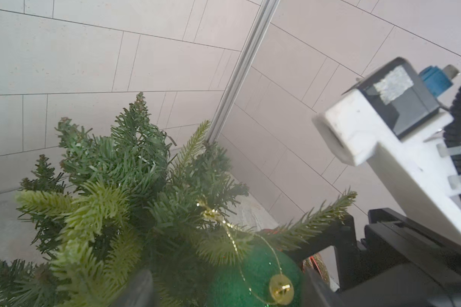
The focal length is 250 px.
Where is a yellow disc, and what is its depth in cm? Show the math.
Position in the image: (280, 284)
Edge pixels: (281, 274), (281, 304)
Size in pixels = 304 - 274 = 30 px
True size ~ 1.4 cm
Depth = focal length * true size / size in pixels = 250 * 1.4 / 30 = 11.7 cm
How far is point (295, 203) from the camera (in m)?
0.778
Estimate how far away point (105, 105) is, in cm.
55.7
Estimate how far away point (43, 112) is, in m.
0.474
